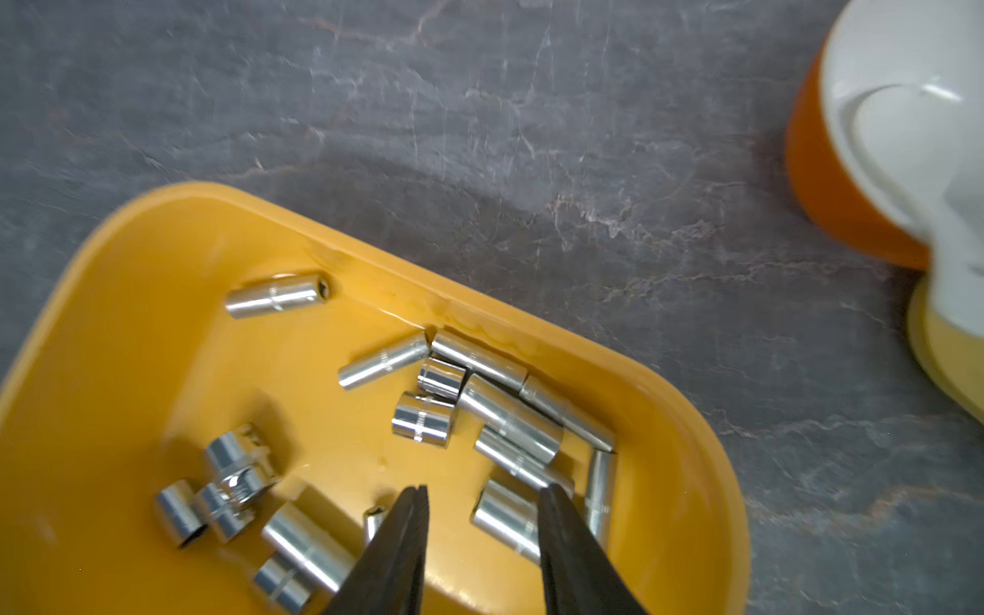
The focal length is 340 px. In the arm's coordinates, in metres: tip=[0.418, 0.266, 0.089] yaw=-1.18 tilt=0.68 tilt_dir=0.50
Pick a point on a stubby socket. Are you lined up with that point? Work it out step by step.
Stubby socket: at (506, 519)
Where the gripper would land, going straight down: (495, 458)
Gap right in the image: about 0.006 m
Gap up in the image: about -0.021 m
Image right, in the arm's axes = (cos(yaw), sin(yaw)) = (cos(-1.18), sin(-1.18)) = (0.381, -0.925)
Image up, in the arm's axes = (-sin(yaw), cos(yaw)) = (0.925, 0.381)
Move = gap right * image right + gap up * image up = 0.006 * (0.381, -0.925) + (-0.021) * (0.925, 0.381) = (-0.017, -0.014) m
Target = tip + move = (0.418, 0.266) + (-0.017, -0.014) = (0.401, 0.252) m
Length of the move = sqrt((-0.017)^2 + (-0.014)^2) = 0.022 m
Lined up (within 0.02 m)? 0.022 >= 0.02, so no
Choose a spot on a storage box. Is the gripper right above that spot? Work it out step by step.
Storage box: at (106, 319)
Where the gripper would land, going straight down: (495, 458)
Gap right in the image: about -0.155 m
Gap up in the image: about 0.053 m
Image right, in the arm's axes = (cos(yaw), sin(yaw)) = (cos(-1.18), sin(-1.18)) = (0.381, -0.925)
Image up, in the arm's axes = (-sin(yaw), cos(yaw)) = (0.925, 0.381)
Move = gap right * image right + gap up * image up = -0.155 * (0.381, -0.925) + 0.053 * (0.925, 0.381) = (-0.010, 0.164) m
Target = tip + move = (0.418, 0.266) + (-0.010, 0.164) = (0.408, 0.430) m
Length of the move = sqrt((-0.010)^2 + 0.164^2) = 0.164 m
Lined up (within 0.02 m)? 0.164 >= 0.02, so no
